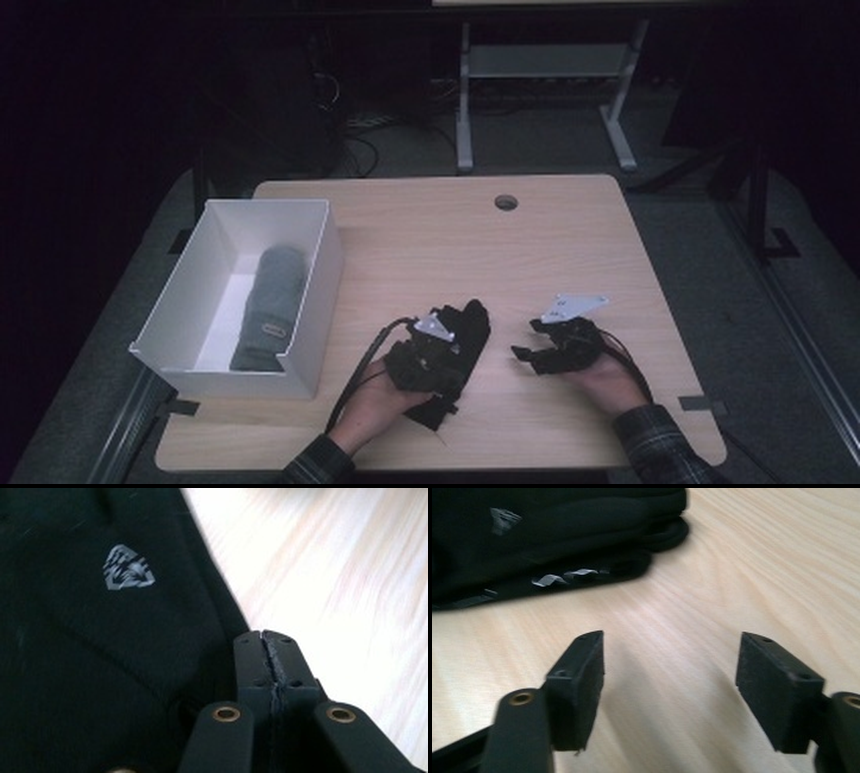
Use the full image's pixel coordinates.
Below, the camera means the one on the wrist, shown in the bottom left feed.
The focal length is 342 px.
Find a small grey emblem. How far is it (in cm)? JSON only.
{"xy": [129, 568], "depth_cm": 10.7}
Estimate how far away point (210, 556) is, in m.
0.130
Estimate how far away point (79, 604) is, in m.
0.096
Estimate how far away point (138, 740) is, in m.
0.088
